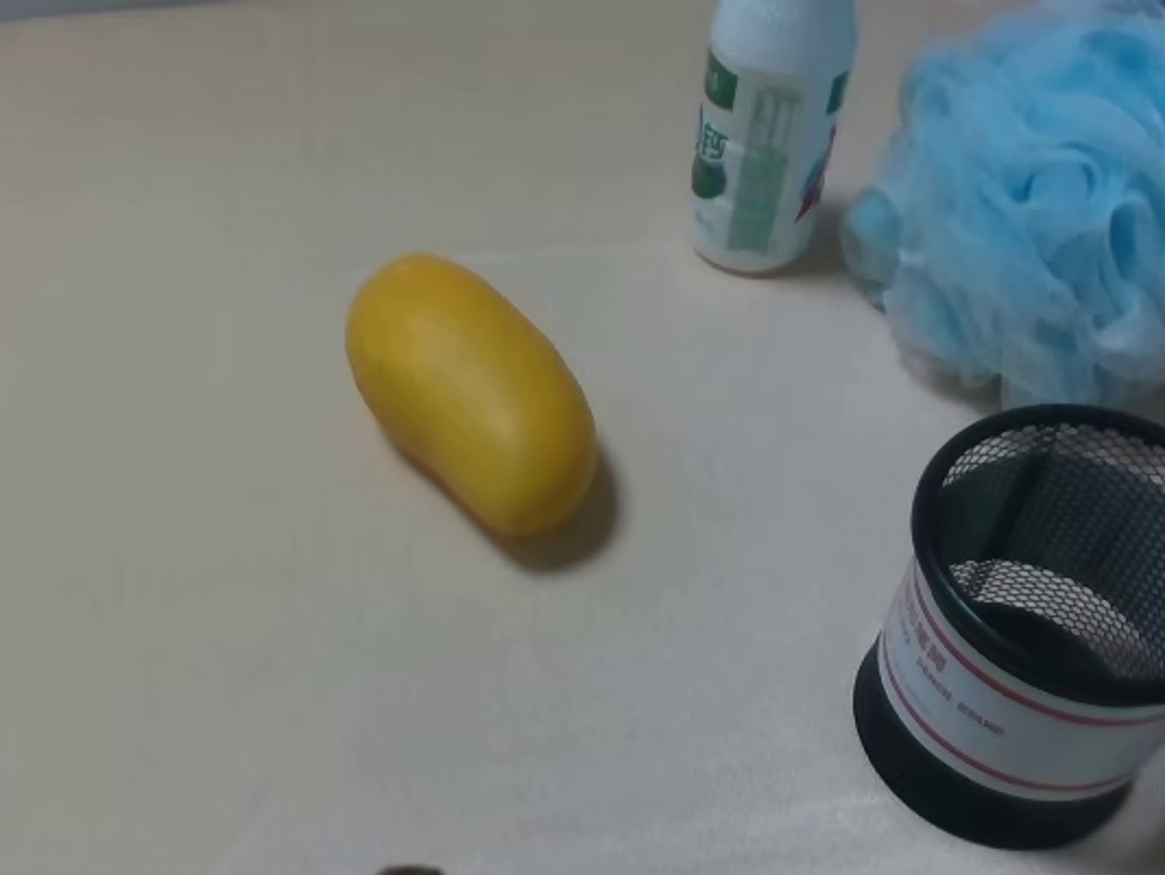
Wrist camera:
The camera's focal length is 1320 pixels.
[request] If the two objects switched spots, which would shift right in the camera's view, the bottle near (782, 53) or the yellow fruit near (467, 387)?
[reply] The yellow fruit
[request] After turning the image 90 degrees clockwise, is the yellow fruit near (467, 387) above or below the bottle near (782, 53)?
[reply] Above
